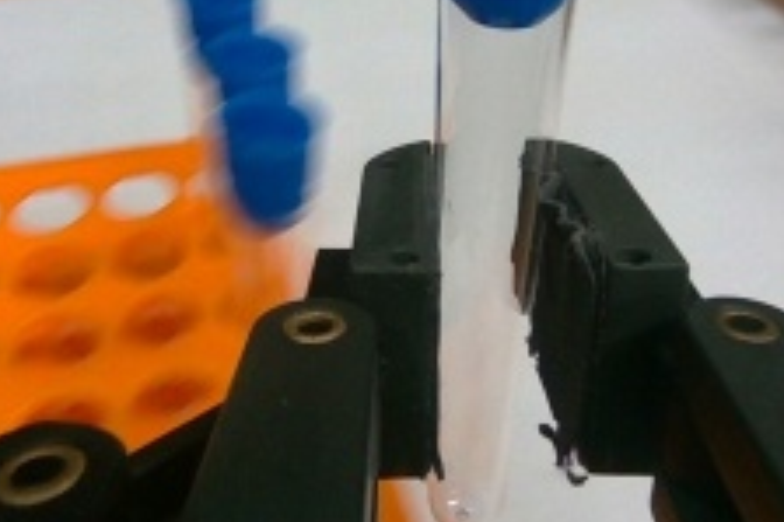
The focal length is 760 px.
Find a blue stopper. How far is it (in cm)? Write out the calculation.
Position in the image: (267, 120)
Opposite edges: (267, 96), (267, 225)
Size in the image = 225 - 96 = 129 px
Real size ~ 2.1 cm
Depth = focal length * real size / size in the image = 760 * 2.1 / 129 = 12.4 cm
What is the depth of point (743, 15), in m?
0.419
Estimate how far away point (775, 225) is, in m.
0.295
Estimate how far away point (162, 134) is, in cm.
29.8
